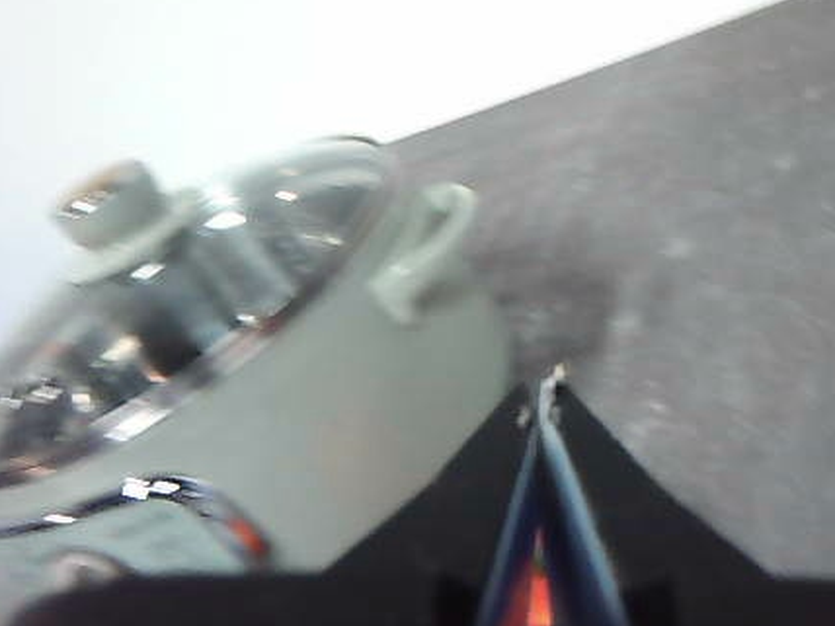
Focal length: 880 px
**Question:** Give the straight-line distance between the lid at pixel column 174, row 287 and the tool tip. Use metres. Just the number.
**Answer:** 0.343

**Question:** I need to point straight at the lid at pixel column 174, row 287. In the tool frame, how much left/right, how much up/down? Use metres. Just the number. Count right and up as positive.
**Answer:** -0.176, -0.106

